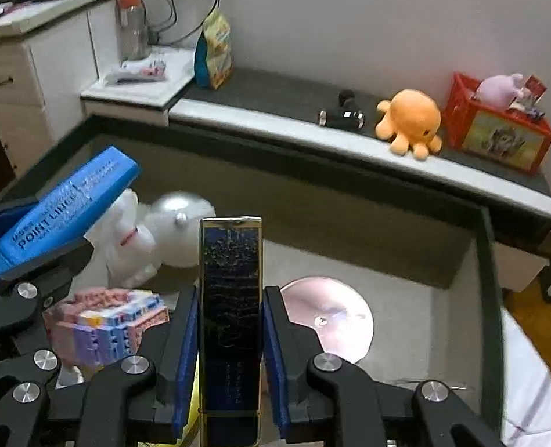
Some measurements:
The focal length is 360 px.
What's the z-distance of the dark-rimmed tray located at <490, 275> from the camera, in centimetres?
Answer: 16.6
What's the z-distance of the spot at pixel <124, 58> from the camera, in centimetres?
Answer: 103.0
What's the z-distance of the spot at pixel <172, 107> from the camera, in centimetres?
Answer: 91.0
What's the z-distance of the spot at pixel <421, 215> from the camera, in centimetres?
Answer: 20.6
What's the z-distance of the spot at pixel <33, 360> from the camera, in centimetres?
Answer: 7.4
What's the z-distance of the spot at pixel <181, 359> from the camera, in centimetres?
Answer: 8.1
